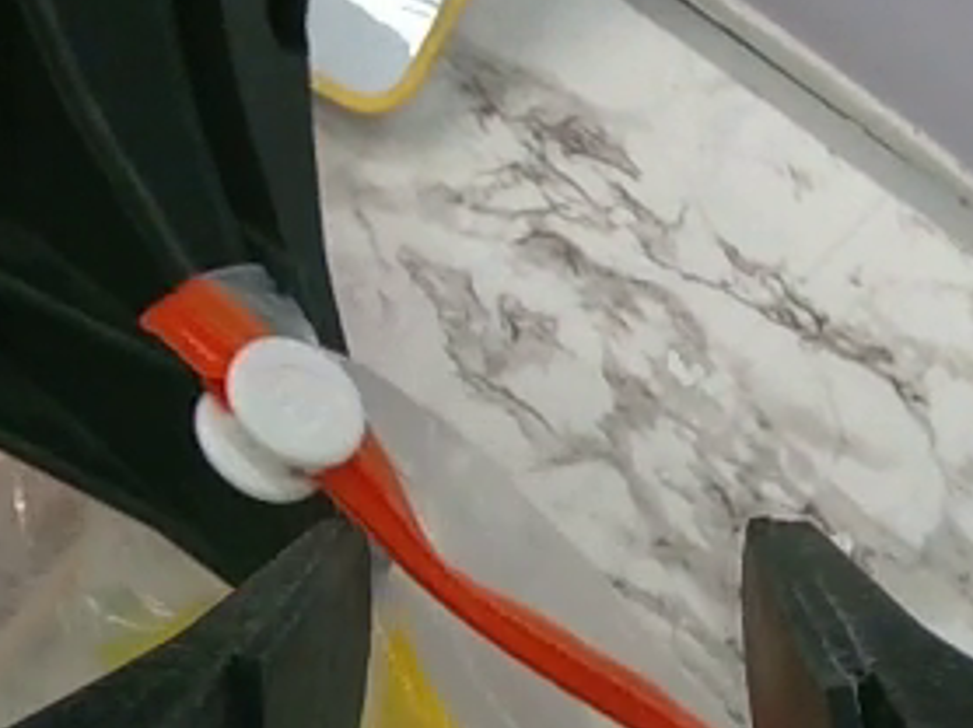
Q: Tapping the white slider on its left edge sends it which way, away from the centre or toward the centre of the image? Return JSON.
A: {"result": "toward the centre"}
Q: Would turning the camera left reduce the error in centring the orange zip strip? Return JSON.
A: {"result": "yes"}
Q: Relative to the orange zip strip, is the camera's pointing error a rightward one? Return JSON.
A: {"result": "yes"}
